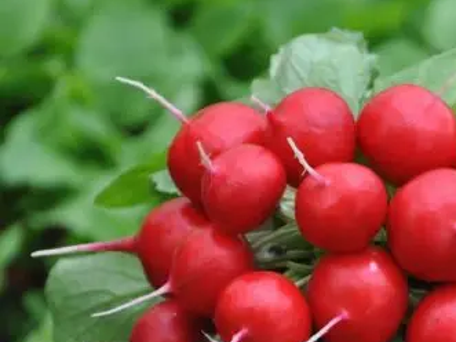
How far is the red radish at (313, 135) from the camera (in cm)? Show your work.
Endpoints: (270, 148), (351, 111)
Physical size: about 2.6 cm
Apparent size = sqrt((351 - 270)^2 + (148 - 111)^2) = 89 px
Focal length: about 2510 px
Distance = focal length * physical size / apparent size = 2510 * 2.6 / 89 = 73.3 cm
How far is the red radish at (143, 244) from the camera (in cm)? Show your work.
Endpoints: (31, 256), (185, 197)
Physical size: about 4.9 cm
Apparent size = sqrt((185 - 31)^2 + (256 - 197)^2) = 165 px
Distance = focal length * physical size / apparent size = 2510 * 4.9 / 165 = 74.5 cm
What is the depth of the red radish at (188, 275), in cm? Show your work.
Endpoints: (104, 316), (210, 225)
Physical size: about 4.0 cm
Apparent size = sqrt((210 - 104)^2 + (316 - 225)^2) = 140 px
Distance = focal length * physical size / apparent size = 2510 * 4.0 / 140 = 71.7 cm
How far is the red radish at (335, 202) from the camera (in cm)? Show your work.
Endpoints: (294, 208), (387, 208)
Physical size: about 2.6 cm
Apparent size = 387 - 294 = 93 px
Distance = focal length * physical size / apparent size = 2510 * 2.6 / 93 = 70.2 cm
